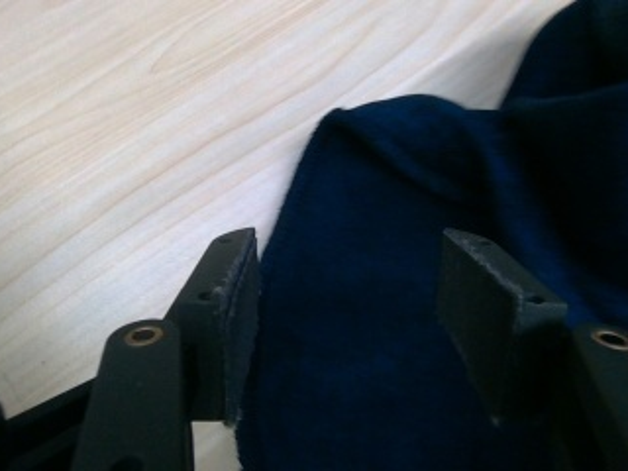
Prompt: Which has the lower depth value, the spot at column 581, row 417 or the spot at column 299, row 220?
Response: the spot at column 581, row 417

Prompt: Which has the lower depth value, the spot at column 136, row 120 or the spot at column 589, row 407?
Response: the spot at column 589, row 407

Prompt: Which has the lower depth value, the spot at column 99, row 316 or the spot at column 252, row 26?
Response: the spot at column 99, row 316

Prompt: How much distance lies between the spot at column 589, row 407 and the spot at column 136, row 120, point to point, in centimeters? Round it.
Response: 20cm

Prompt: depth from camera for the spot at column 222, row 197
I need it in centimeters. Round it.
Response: 19cm

